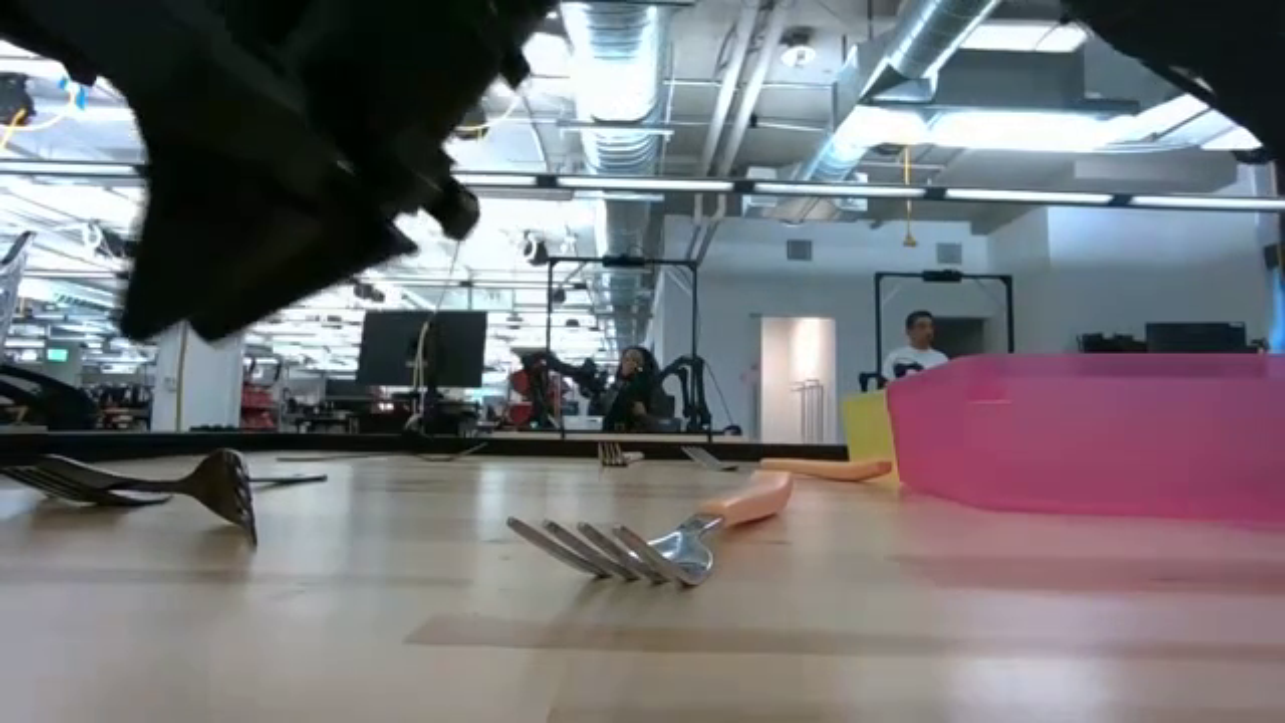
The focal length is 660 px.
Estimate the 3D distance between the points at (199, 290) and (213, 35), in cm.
9.2
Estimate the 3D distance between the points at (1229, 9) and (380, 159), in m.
0.372
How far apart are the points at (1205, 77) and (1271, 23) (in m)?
0.036
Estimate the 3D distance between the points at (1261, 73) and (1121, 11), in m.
0.073
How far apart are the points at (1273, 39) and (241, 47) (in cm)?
41.5
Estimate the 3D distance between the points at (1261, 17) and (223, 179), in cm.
42.3
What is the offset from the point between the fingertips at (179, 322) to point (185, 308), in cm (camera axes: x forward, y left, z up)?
-2.1, -1.7, 0.3
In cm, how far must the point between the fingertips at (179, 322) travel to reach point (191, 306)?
2.9
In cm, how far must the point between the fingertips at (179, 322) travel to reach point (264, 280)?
3.0
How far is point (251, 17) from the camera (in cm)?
12.9
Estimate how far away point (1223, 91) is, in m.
0.330
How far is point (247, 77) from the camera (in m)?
0.126
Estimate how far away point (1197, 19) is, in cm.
30.5
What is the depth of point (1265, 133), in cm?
33.6
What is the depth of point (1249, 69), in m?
0.316
